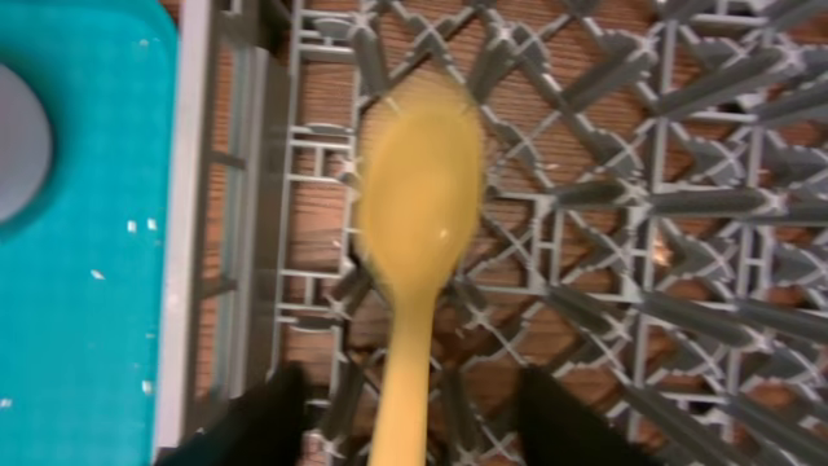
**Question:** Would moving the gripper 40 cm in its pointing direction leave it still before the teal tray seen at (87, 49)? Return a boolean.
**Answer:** false

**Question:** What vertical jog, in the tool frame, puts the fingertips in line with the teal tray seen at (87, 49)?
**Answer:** 6.7 cm up

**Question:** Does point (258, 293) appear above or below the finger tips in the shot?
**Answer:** above

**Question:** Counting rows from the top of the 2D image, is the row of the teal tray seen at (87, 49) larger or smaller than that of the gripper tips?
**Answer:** smaller

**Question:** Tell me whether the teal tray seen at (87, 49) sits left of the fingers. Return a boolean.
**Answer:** true

